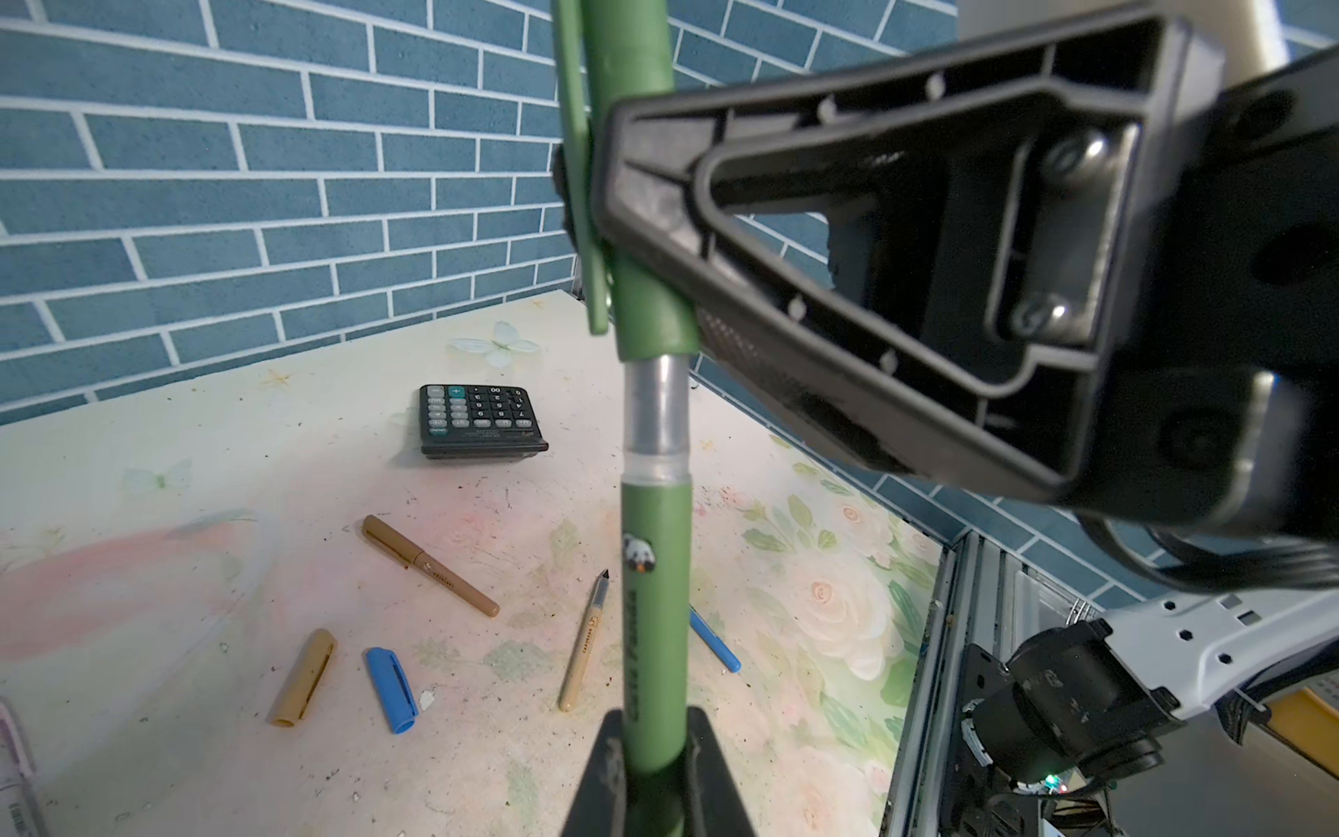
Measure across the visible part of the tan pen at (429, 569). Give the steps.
Real size ≈ 13.7 cm
Endpoints: (363, 521), (494, 616)
Apparent size = sqrt((494 - 363)^2 + (616 - 521)^2) = 162 px
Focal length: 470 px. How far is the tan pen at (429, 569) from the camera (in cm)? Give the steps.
Depth = focal length * real size / apparent size = 470 * 13.7 / 162 = 39.7 cm
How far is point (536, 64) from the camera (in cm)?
58.3
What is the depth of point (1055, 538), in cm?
61.4
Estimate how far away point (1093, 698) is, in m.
0.329
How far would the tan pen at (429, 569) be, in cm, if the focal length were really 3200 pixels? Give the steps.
Depth = focal length * real size / apparent size = 3200 * 13.7 / 162 = 270.6 cm
